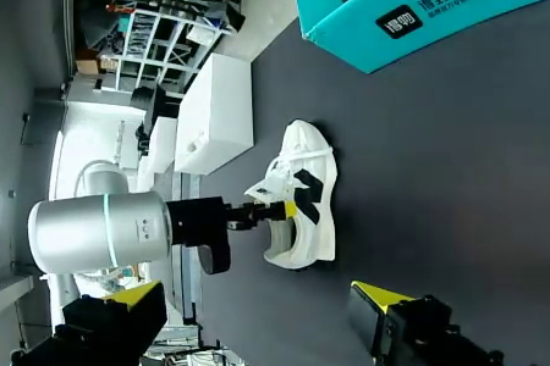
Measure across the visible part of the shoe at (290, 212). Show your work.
True size ≈ 28.0 cm
Opposite edges: (289, 269), (292, 122)
Size in the image = √((292 - 289)² + (269 - 122)²) = 147 px
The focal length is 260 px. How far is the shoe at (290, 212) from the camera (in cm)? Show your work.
Distance from the camera = focal length · true size / size in the image = 260 · 28.0 / 147 = 49.5 cm
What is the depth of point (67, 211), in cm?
24.5
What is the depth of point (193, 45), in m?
3.903
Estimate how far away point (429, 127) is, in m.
0.303
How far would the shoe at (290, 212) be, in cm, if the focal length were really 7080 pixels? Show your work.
Distance from the camera = focal length · true size / size in the image = 7080 · 28.0 / 147 = 1348.6 cm
